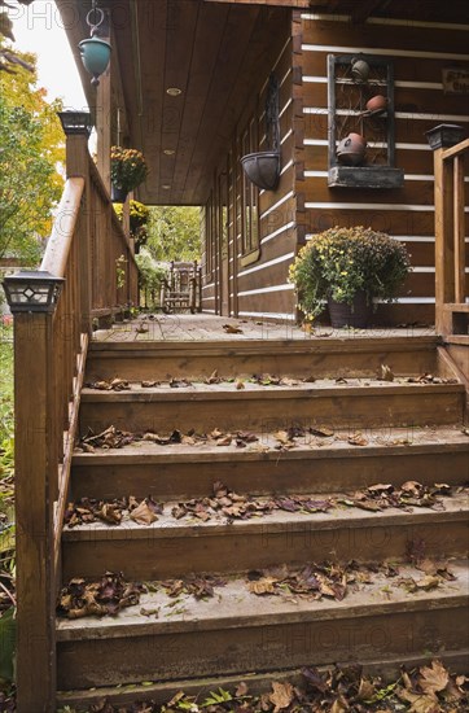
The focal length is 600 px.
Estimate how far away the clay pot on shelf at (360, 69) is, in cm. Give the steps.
Edge pixels: (360, 58), (360, 82)
Physical size ≈ 19.8 cm
Apparent size = 82 − 58 = 24 px
Depth = focal length × physical size / apparent size = 600 × 19.8 / 24 = 495.0 cm
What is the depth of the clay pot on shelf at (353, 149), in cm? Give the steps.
Edge pixels: (352, 132), (352, 166)
Physical size ≈ 27.2 cm
Apparent size = 166 − 132 = 34 px
Depth = focal length × physical size / apparent size = 600 × 27.2 / 34 = 480.0 cm
